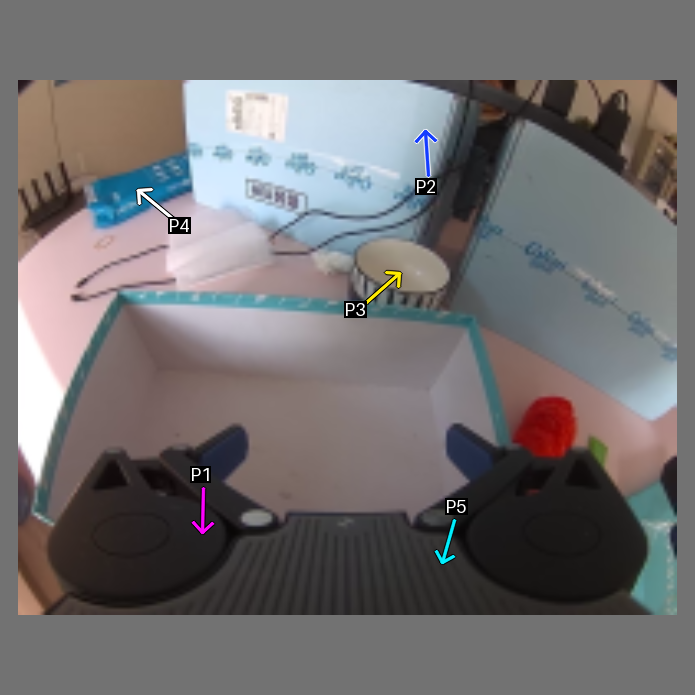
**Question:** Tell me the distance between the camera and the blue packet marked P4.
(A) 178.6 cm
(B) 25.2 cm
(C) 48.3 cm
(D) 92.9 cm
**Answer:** C

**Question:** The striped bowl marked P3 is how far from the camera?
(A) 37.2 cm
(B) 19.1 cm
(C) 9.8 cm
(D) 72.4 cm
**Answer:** A

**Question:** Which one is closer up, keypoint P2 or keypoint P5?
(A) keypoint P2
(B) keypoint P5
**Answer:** B

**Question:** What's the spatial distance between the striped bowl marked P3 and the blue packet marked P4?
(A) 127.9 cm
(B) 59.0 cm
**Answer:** B

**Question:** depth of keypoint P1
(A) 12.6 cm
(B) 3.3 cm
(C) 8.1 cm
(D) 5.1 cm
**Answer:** D

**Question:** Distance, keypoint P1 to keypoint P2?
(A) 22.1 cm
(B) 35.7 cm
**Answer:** B

